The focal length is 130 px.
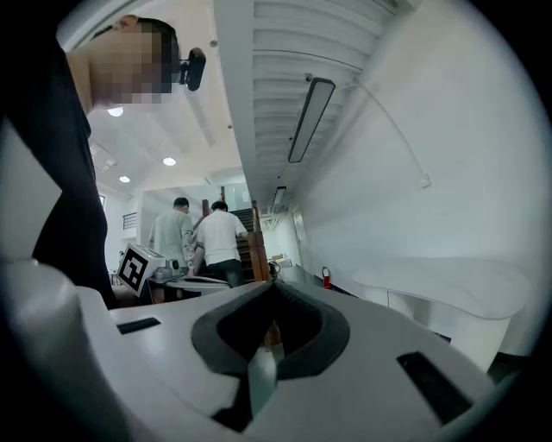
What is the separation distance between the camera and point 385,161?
90.8 centimetres

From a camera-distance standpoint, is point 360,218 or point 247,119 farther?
point 360,218

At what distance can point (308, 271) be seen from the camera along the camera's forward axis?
3727 mm

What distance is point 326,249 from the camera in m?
2.43

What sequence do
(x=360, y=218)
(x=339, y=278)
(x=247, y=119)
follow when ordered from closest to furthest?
(x=247, y=119) → (x=360, y=218) → (x=339, y=278)

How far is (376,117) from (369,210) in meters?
0.93

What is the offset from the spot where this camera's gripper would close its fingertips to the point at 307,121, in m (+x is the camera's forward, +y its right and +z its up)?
(0.955, 0.303, 1.000)

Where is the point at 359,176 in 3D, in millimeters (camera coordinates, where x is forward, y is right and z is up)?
(1289, 933, 487)

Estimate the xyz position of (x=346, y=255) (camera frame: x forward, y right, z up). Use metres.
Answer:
(1.800, 1.055, -0.551)

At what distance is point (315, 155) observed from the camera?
7.065 ft

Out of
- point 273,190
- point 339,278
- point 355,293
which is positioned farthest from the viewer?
point 273,190

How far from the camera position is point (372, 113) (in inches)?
33.61

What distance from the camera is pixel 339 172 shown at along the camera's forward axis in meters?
1.63

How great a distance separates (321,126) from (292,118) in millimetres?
448

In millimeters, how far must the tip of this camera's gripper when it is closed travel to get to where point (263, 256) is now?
1192

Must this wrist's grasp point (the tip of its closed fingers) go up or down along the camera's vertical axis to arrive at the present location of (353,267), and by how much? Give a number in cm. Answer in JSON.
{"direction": "down", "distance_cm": 62.8}

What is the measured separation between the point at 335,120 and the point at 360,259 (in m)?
1.85

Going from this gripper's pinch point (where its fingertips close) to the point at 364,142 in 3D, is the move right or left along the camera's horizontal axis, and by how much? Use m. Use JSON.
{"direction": "right", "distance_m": 0.913}

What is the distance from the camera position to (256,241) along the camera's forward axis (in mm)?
1271

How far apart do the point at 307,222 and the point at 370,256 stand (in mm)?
1971

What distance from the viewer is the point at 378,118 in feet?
2.69

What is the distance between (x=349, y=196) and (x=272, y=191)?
7.623 feet

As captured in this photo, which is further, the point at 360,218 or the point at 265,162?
the point at 265,162

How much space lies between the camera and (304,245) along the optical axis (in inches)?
148.30

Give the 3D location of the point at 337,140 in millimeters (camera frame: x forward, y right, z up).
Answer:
(1475, 807, 1050)

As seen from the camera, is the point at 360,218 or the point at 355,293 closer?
the point at 360,218

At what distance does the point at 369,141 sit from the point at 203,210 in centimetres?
363.2
